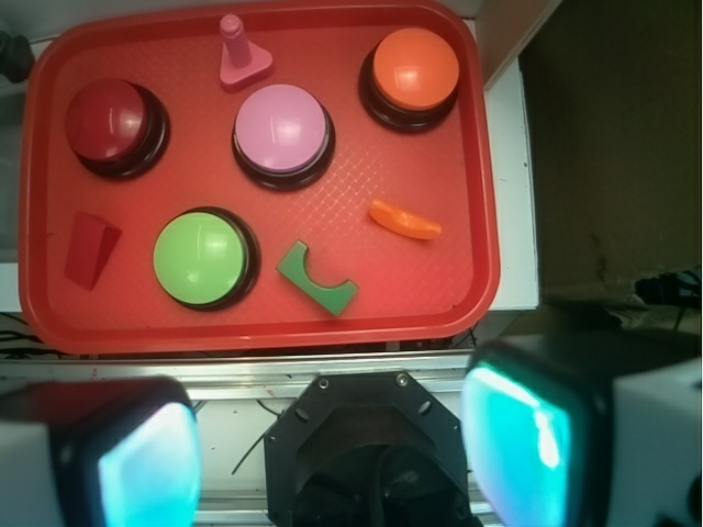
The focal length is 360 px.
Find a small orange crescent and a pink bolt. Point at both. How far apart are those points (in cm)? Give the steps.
Small orange crescent: at (405, 220), depth ≈ 29.0 cm
Pink bolt: at (238, 56), depth ≈ 30.0 cm
Offset across the image ≈ 19.8 cm
Depth offset = 30.0 - 29.0 = 1.0 cm
Distance = √(offset across the image² + depth offset²) = √(19.8² + 1.0²) = 19.8 cm
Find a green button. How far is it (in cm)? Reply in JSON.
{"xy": [199, 258], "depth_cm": 27.6}
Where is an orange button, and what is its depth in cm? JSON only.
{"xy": [414, 68], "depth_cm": 28.4}
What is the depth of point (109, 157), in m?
0.296
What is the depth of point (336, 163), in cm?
31.5
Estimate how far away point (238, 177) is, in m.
0.316
